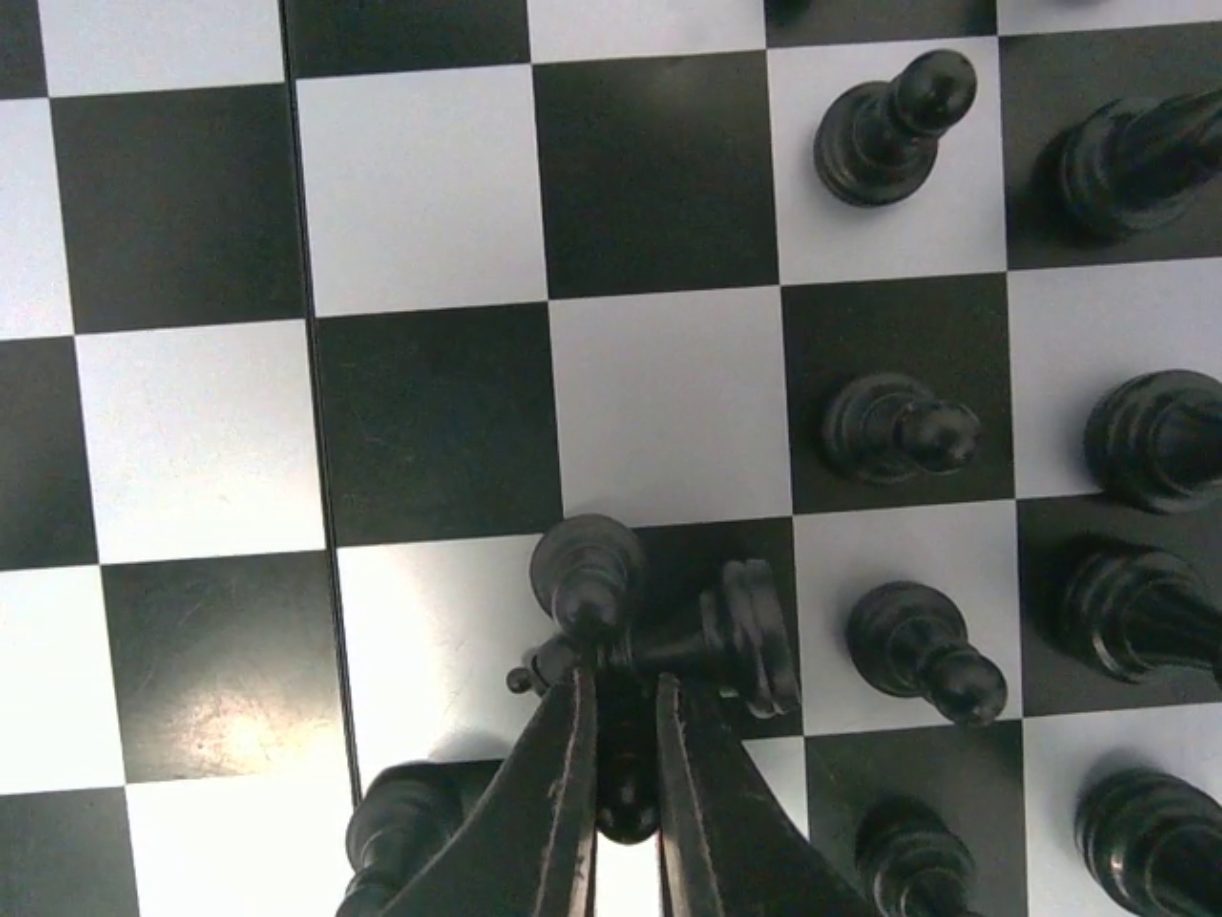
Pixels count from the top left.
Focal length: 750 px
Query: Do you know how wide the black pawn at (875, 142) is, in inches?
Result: 0.5 inches
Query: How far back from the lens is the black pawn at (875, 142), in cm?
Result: 9.1 centimetres
